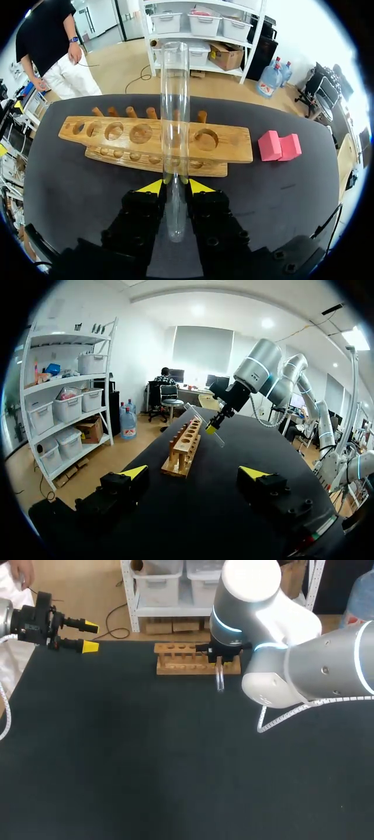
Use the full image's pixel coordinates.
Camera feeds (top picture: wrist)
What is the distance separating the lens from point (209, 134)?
113mm

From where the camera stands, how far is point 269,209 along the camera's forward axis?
13.8 cm

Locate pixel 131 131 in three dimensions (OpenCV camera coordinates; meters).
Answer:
(-0.046, -0.004, 0.112)

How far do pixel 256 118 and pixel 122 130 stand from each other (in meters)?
0.242

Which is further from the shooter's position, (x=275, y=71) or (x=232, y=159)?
(x=275, y=71)

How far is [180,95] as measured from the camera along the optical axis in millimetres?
87

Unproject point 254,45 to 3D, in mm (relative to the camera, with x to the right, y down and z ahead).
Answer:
(780, -947, 842)

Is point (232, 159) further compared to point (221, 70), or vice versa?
point (221, 70)

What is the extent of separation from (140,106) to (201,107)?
12.0cm

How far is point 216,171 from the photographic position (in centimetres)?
16.1

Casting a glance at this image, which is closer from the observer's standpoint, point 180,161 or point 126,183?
point 180,161

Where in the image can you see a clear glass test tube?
(174,116)

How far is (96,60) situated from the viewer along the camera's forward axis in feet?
6.436

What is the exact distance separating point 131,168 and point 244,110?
0.782ft

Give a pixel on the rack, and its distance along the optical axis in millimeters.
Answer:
(117, 137), 111 millimeters

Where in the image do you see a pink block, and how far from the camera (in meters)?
(278, 146), 0.152 meters

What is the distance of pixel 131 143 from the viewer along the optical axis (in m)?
0.106

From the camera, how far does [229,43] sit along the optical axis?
1.083m

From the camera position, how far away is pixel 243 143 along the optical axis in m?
0.103

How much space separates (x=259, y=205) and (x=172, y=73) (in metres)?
0.216
